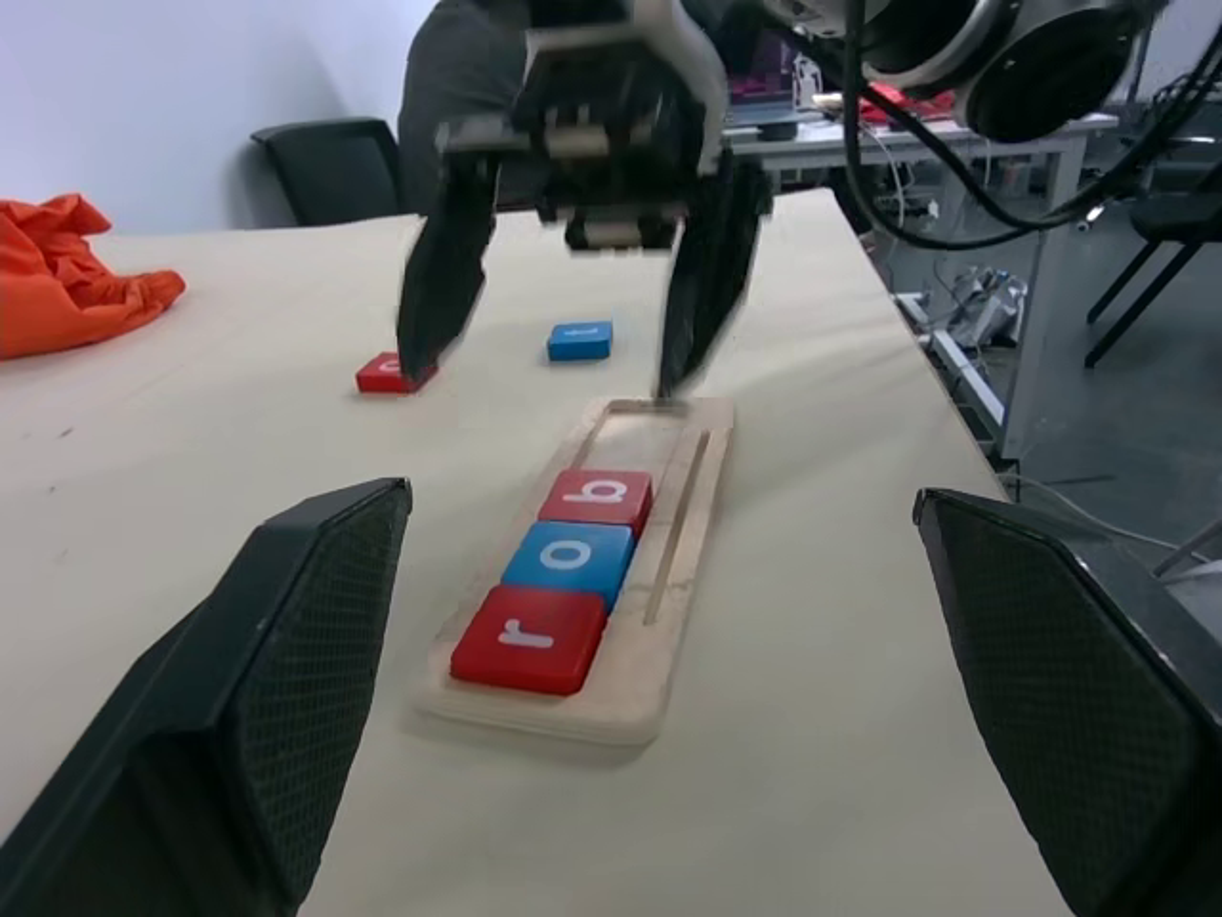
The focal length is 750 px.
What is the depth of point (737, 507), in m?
0.233
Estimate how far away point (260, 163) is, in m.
0.986
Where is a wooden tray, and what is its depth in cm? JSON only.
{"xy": [697, 501], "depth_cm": 22.5}
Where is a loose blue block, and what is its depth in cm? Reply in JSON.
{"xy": [577, 342], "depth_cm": 35.5}
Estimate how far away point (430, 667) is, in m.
0.173
